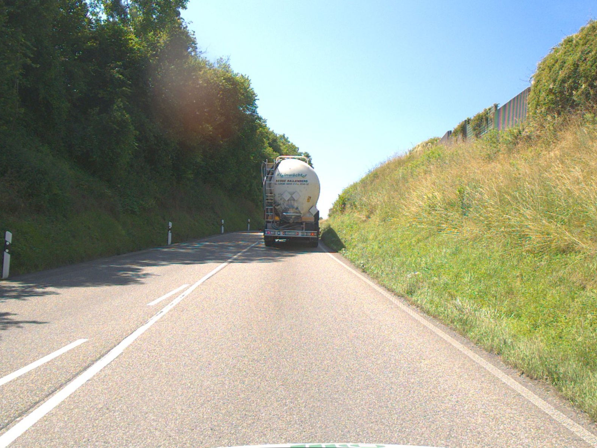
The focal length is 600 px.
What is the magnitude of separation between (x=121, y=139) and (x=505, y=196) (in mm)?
19257

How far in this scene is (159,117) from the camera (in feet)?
110

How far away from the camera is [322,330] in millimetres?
8547

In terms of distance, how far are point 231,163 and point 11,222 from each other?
4373 cm

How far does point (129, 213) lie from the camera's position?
27.5m

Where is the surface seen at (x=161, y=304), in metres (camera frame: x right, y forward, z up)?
(-2.40, 10.62, -1.34)

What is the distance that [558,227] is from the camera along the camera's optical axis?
1148cm

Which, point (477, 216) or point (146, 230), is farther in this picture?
point (146, 230)

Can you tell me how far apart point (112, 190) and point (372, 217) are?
12.3m

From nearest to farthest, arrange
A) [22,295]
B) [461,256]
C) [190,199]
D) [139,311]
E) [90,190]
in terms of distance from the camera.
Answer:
[139,311] → [22,295] → [461,256] → [90,190] → [190,199]

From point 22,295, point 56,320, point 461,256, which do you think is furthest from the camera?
point 461,256

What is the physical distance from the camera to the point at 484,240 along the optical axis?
47.8 ft

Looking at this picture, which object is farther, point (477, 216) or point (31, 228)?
point (31, 228)

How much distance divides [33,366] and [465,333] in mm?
5378

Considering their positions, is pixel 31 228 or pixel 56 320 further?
pixel 31 228

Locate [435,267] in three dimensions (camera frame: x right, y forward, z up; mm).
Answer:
(3231, 14186, -983)

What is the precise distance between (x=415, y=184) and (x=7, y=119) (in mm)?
15835

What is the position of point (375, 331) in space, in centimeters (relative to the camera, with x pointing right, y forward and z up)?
(109, 852, -145)

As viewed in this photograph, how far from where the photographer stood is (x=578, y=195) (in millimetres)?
11170

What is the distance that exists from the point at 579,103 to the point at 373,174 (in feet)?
58.2

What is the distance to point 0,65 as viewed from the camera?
717 inches

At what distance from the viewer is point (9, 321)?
8.56 m

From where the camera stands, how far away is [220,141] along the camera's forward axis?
4857cm
